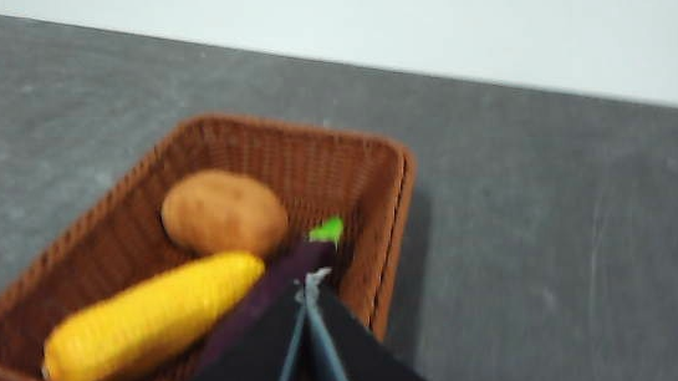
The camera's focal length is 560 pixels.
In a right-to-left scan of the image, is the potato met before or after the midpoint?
After.
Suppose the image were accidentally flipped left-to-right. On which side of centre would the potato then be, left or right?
Right.
